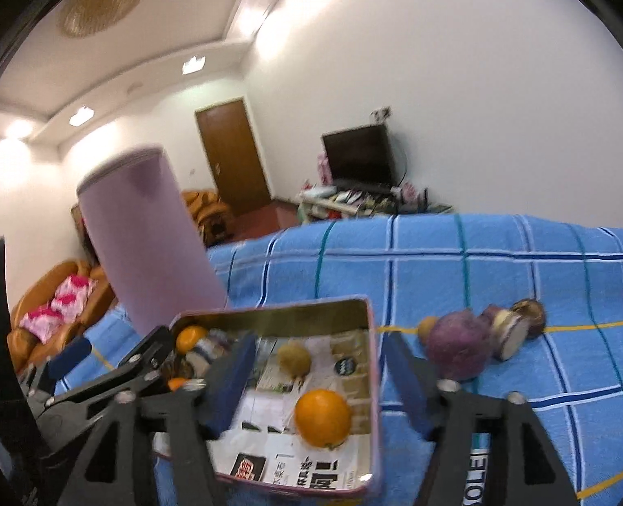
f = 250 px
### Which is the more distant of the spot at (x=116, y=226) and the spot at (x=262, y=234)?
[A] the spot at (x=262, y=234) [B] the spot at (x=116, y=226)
[A]

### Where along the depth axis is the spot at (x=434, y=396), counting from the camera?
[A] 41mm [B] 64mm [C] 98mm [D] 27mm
[B]

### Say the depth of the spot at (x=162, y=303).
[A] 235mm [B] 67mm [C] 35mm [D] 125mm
[A]

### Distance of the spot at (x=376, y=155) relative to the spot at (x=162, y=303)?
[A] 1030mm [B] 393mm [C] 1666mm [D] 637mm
[C]

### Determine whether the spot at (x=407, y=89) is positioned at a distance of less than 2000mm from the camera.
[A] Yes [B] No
[A]

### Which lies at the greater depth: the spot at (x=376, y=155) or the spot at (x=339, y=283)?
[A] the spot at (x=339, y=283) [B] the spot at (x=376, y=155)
[B]

